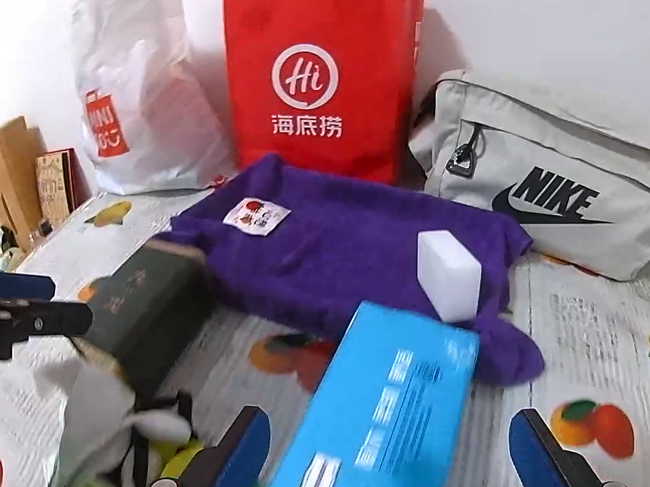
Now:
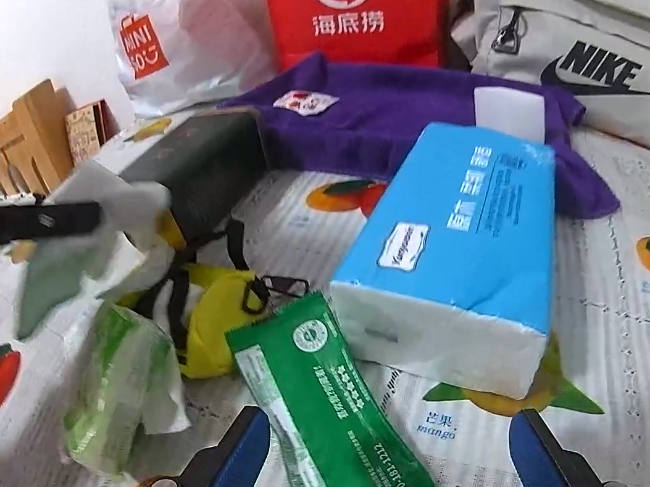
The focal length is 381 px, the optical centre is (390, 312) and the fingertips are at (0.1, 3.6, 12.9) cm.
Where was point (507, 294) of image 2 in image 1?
out of view
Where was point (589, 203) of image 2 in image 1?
[512, 372]
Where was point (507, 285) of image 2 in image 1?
out of view
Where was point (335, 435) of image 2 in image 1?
out of view
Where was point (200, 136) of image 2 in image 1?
[149, 287]
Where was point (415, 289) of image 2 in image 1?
out of view
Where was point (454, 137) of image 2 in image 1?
[380, 329]
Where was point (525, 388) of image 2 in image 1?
out of view
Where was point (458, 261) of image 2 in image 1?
out of view
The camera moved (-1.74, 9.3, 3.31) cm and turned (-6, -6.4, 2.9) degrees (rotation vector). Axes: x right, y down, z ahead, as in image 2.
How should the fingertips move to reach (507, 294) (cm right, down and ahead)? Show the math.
In image 1: out of view, so can't triangulate
Estimated depth ≈ 13.7 cm
Right of the camera ≈ 4.4 cm
Down from the camera ≈ -0.7 cm
Offset = (right, down, depth) − fingertips = (4.4, -0.7, 13.7) − (0.1, 3.6, 12.9) = (4.3, -4.3, 0.8) cm
Between the fingers? no
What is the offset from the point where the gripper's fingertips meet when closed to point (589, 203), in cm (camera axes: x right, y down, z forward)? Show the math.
In image 1: (512, 372)
Lens distortion: too large to triangulate
Estimated depth ≈ 24.3 cm
Right of the camera ≈ 14.6 cm
Down from the camera ≈ -8.0 cm
Offset = (right, down, depth) − fingertips = (14.6, -8.0, 24.3) − (0.1, 3.6, 12.9) = (14.5, -11.6, 11.4) cm
Between the fingers? no
